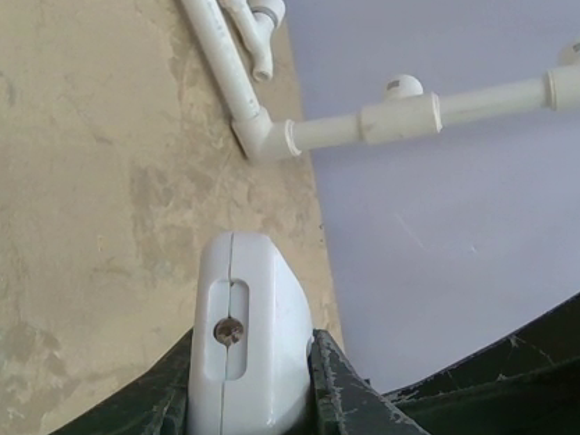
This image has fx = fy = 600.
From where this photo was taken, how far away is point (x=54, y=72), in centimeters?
33 cm.

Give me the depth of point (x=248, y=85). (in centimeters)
52 cm.

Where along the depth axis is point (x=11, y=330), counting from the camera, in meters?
0.27 m.

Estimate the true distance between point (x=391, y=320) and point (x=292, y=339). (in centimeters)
70 cm.

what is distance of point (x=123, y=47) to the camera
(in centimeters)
40 cm.

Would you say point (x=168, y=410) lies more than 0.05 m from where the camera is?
Yes.

